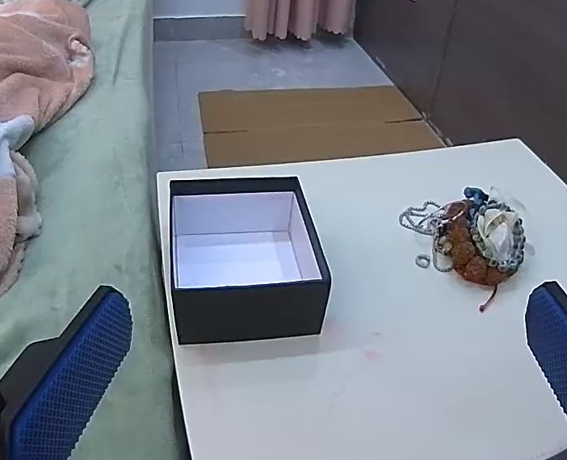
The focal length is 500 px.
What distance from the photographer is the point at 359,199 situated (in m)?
0.487

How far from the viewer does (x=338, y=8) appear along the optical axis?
1791 mm

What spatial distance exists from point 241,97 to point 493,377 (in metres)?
1.352

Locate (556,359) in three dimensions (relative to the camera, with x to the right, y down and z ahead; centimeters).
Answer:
(5.6, 2.9, 9.1)

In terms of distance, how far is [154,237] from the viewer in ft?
1.480

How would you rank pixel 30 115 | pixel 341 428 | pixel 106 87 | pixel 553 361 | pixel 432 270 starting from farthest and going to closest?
pixel 106 87 > pixel 30 115 > pixel 432 270 > pixel 341 428 > pixel 553 361

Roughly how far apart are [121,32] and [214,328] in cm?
63.1

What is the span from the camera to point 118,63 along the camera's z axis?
0.694 m

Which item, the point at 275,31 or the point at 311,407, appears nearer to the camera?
the point at 311,407

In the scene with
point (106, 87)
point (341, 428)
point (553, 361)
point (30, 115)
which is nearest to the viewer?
point (553, 361)

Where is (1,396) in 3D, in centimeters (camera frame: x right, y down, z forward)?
(-4.9, 3.0, 7.3)

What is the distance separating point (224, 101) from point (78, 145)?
104.1 cm

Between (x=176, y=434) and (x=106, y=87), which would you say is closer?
(x=176, y=434)

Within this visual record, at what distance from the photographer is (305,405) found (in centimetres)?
32.0

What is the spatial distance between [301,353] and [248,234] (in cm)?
12.7

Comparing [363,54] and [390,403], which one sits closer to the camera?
[390,403]

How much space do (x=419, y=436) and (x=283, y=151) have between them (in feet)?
3.591

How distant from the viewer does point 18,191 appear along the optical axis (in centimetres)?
41.3

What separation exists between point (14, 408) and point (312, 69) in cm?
177.5

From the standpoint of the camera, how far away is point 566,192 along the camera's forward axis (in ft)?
1.654

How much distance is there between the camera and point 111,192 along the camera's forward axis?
1.552 ft

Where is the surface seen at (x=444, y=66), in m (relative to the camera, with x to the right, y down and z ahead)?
(0.473, -0.473, 1.347)

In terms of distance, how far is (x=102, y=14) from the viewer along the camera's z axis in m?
0.838
